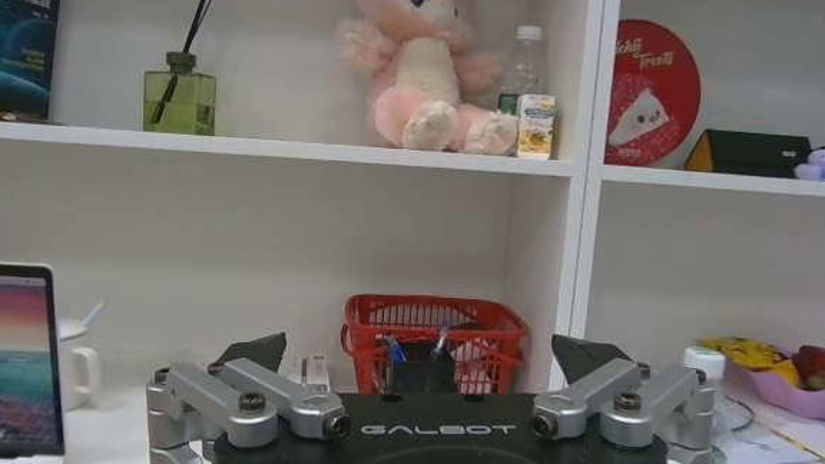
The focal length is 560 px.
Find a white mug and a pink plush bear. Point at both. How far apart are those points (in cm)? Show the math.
White mug: pixel (80, 384), depth ≈ 68.3 cm
Pink plush bear: pixel (413, 40), depth ≈ 75.1 cm
Gap in the image plane ≈ 60.3 cm
Depth gap = 75.1 - 68.3 = 6.8 cm
Distance = sqrt(gap in the image plane^2 + depth gap^2) = sqrt(60.3^2 + 6.8^2) = 60.7 cm
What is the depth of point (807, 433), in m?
0.762
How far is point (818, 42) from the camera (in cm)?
90.5
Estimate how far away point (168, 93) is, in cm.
79.5
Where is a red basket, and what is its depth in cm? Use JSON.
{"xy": [486, 351], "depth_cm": 73.8}
